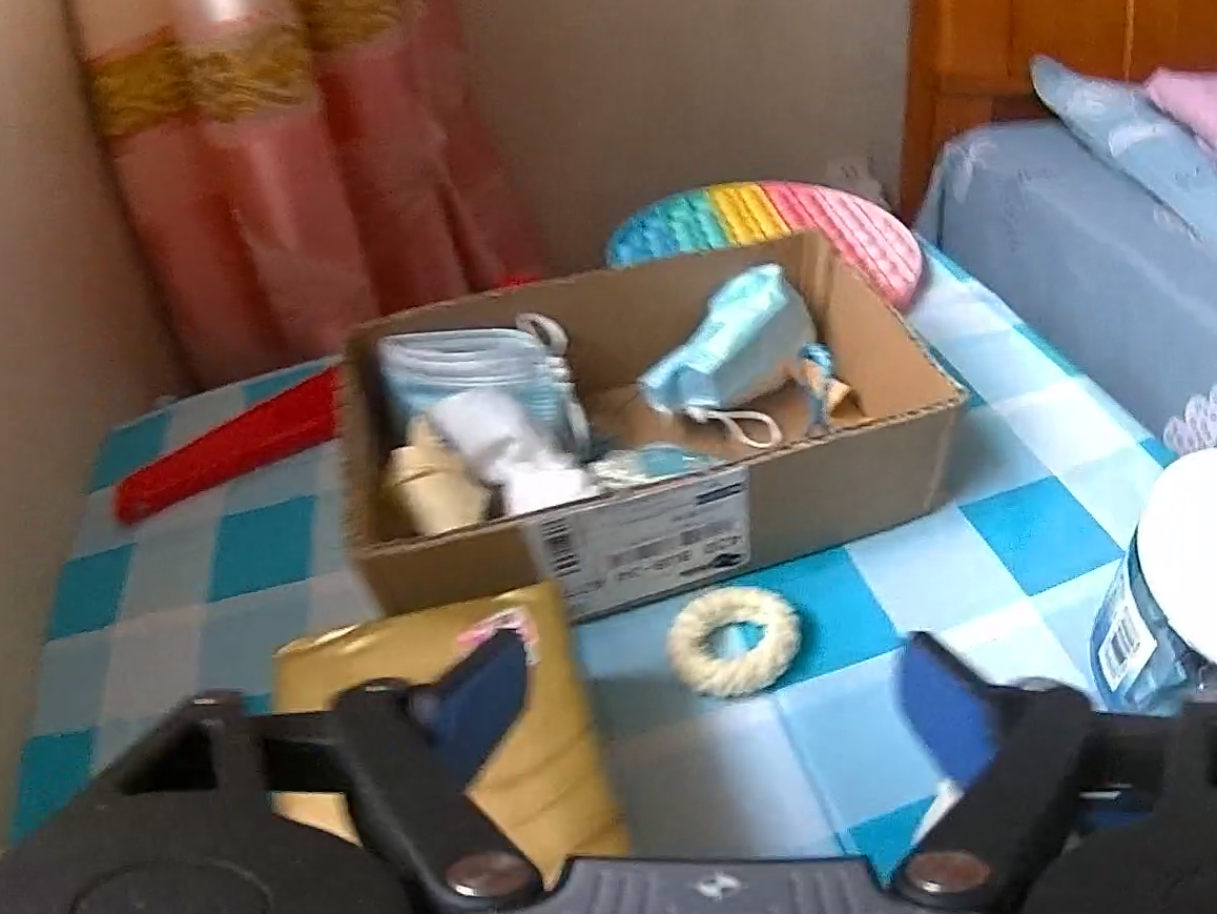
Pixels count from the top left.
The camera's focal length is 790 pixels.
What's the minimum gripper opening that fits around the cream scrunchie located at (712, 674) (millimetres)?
46 mm
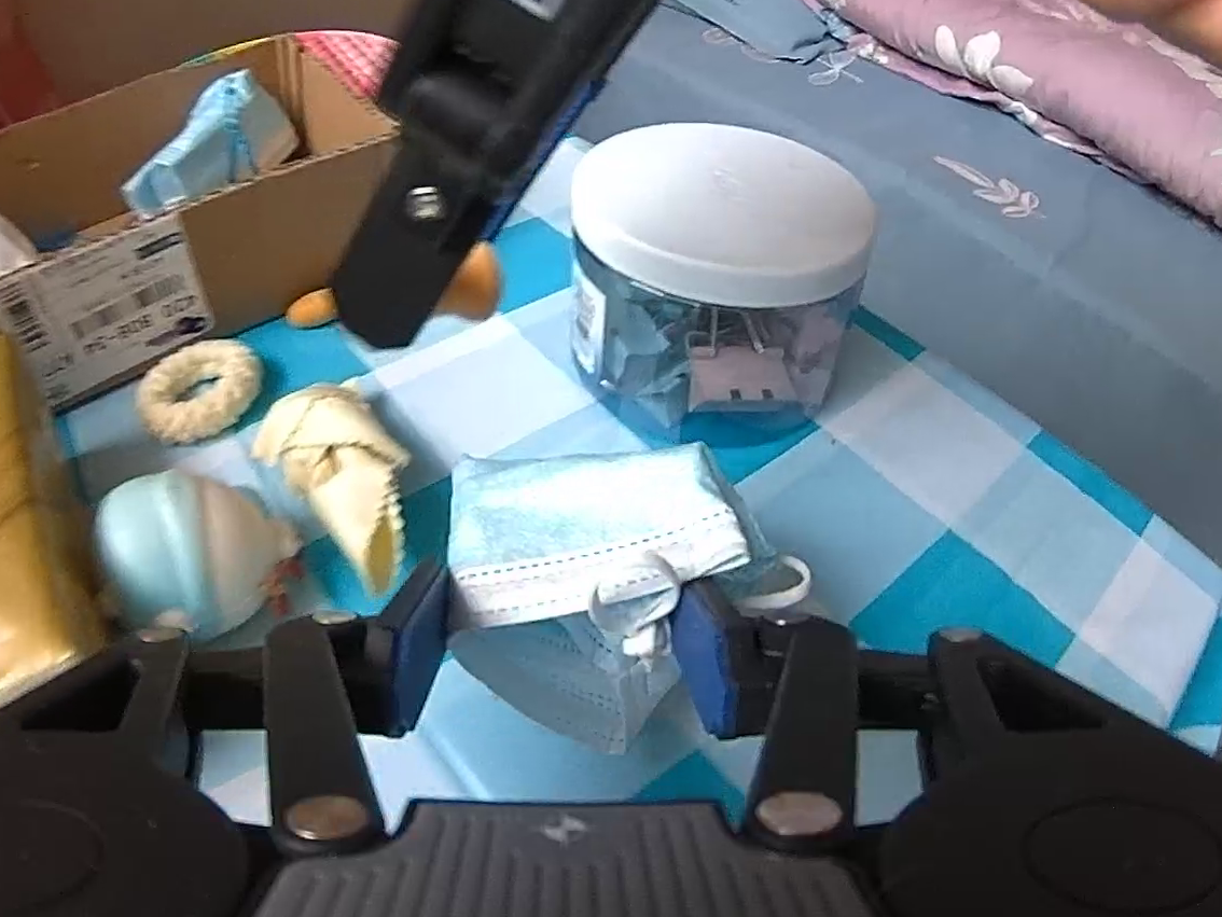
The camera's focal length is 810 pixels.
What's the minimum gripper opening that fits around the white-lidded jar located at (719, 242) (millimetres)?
90 mm
